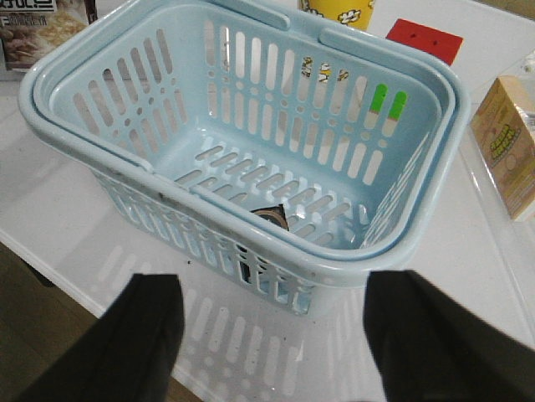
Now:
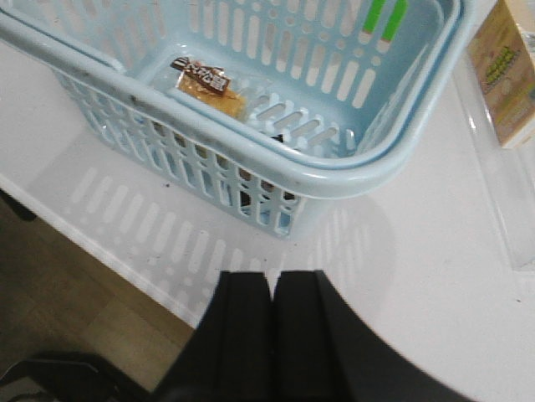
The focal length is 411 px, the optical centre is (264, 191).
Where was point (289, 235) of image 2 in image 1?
[308, 313]
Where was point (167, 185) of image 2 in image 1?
[188, 262]
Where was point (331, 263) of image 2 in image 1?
[351, 342]
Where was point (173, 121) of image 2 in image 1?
[196, 215]
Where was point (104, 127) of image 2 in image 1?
[129, 208]
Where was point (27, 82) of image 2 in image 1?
[59, 167]
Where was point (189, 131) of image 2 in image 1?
[211, 225]
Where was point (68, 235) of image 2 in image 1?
[92, 315]
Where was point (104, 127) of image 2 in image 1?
[130, 209]
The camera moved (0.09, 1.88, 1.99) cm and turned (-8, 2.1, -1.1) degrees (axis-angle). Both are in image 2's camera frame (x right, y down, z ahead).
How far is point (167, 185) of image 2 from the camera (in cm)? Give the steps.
In image 1: (188, 262)
Lens distortion: small
Without the rotation = (188, 262) rotated by (8, -2.1, 1.1) degrees = (173, 203)
Shift in y = 203 - 185 = 18 px
Pixels from centre = 203 - 191 = 12 px
Depth = (focal length * move down - pixels from centre * move ahead) / shift = (411 * 1.88 - 12 * 1.99) / 18 = (772.68 - 23.88) / 18 = 748.8 / 18 = 41.6 cm
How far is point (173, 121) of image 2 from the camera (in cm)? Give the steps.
In image 1: (196, 215)
Lens distortion: small
Without the rotation = (196, 215) rotated by (8, -2.1, 1.1) degrees = (180, 156)
Shift in y = 156 - 121 = 35 px
Pixels from centre = 156 - 191 = -35 px
Depth = (focal length * move down - pixels from centre * move ahead) / shift = (411 * 1.88 - (-35) * 1.99) / 35 = (772.68 - (-69.65)) / 35 = 842.33 / 35 = 24.1 cm
